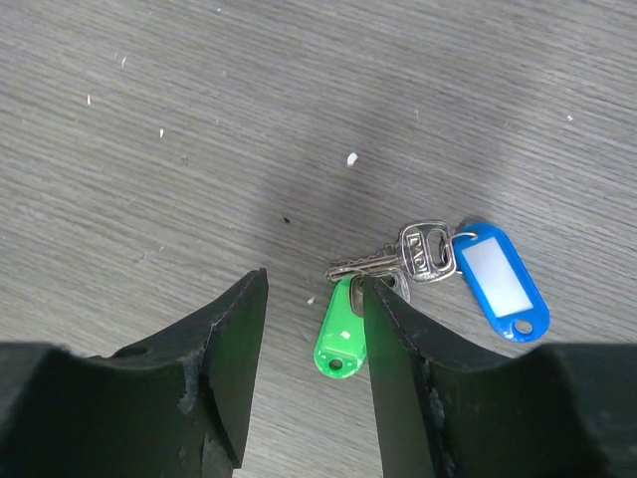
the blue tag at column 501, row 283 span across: 0.8 inches
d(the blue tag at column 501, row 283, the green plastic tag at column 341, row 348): 2.7 inches
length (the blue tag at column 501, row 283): 1.9 inches
